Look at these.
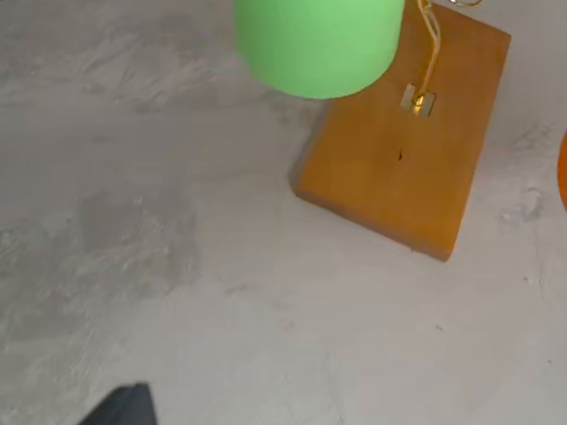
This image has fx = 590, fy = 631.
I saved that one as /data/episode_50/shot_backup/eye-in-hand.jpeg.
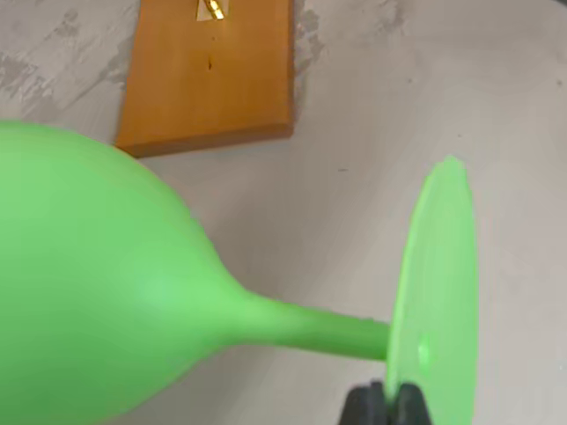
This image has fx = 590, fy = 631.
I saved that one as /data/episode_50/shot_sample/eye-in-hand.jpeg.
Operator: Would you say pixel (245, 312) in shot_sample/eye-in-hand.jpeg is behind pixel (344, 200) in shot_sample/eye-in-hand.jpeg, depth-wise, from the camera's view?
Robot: nope
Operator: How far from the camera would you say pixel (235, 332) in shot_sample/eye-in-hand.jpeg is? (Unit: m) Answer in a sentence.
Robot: The z-distance from the camera to pixel (235, 332) in shot_sample/eye-in-hand.jpeg is 0.15 m.
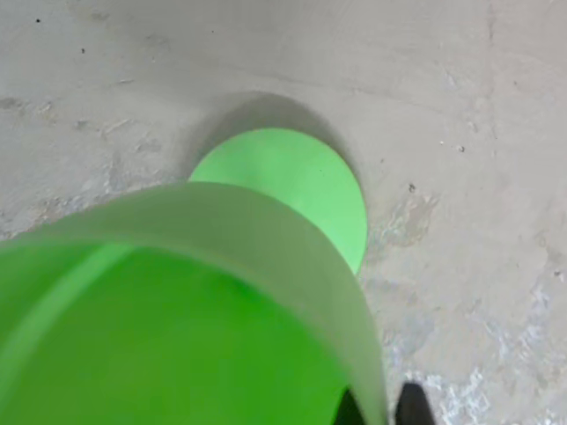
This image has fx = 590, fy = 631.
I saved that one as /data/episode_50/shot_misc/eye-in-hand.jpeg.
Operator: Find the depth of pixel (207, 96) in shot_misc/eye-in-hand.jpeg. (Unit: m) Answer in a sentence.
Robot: Pixel (207, 96) in shot_misc/eye-in-hand.jpeg lies at roughly 0.25 m from the camera.
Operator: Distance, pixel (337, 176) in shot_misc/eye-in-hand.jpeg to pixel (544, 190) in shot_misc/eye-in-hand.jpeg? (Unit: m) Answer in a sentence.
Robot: Measured in 3D, the distance from pixel (337, 176) in shot_misc/eye-in-hand.jpeg to pixel (544, 190) in shot_misc/eye-in-hand.jpeg is 0.08 m.
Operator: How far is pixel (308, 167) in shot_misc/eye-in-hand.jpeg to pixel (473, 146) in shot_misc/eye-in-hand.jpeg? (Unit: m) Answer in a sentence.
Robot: The distance of pixel (308, 167) in shot_misc/eye-in-hand.jpeg from pixel (473, 146) in shot_misc/eye-in-hand.jpeg is about 0.07 m.
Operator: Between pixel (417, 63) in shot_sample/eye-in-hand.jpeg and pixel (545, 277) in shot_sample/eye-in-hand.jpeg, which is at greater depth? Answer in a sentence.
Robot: Seen from the camera, of pixel (417, 63) in shot_sample/eye-in-hand.jpeg and pixel (545, 277) in shot_sample/eye-in-hand.jpeg the further one is pixel (417, 63) in shot_sample/eye-in-hand.jpeg.
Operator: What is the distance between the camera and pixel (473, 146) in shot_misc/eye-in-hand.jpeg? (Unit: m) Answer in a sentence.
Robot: The depth of pixel (473, 146) in shot_misc/eye-in-hand.jpeg is 0.23 m.
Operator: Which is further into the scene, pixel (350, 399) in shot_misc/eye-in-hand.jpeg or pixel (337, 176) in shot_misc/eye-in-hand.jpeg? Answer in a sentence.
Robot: Depth comparison of pixel (350, 399) in shot_misc/eye-in-hand.jpeg and pixel (337, 176) in shot_misc/eye-in-hand.jpeg: the farther is pixel (337, 176) in shot_misc/eye-in-hand.jpeg.
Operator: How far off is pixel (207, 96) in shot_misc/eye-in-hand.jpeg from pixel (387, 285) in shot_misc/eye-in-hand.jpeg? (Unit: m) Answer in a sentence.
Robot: Going straight from pixel (387, 285) in shot_misc/eye-in-hand.jpeg to pixel (207, 96) in shot_misc/eye-in-hand.jpeg covers 0.10 m.
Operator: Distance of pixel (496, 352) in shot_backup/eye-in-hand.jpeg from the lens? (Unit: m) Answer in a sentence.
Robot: Pixel (496, 352) in shot_backup/eye-in-hand.jpeg is at a depth of 0.41 m.
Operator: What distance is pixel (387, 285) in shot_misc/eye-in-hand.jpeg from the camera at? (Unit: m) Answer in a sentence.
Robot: The distance from the camera to pixel (387, 285) in shot_misc/eye-in-hand.jpeg is 0.25 m.
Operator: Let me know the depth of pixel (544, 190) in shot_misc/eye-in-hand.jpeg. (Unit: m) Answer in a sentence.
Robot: The camera is separated from pixel (544, 190) in shot_misc/eye-in-hand.jpeg by 0.23 m.
